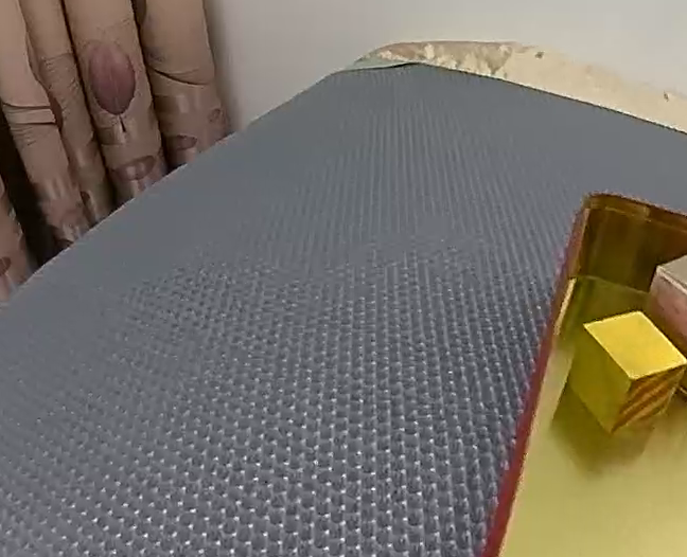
Does the surface at (404, 56) fall at a range of less than 300 mm from the camera?
A. No
B. Yes
A. No
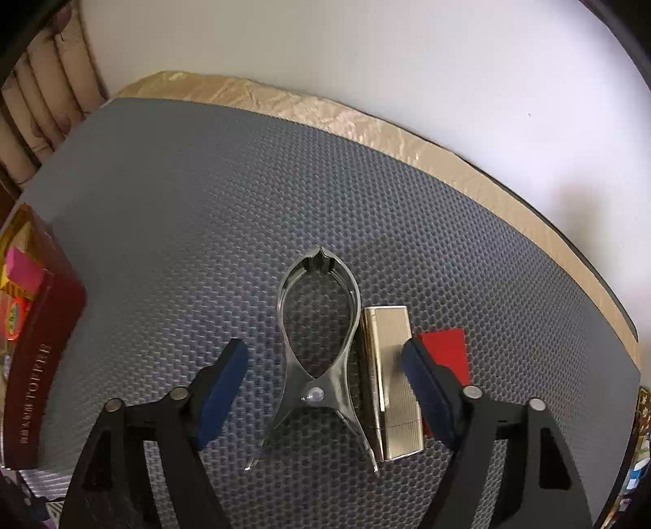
Does the surface at (311, 403) fall at a range of less than 200 mm from the camera?
A. No
B. Yes
B. Yes
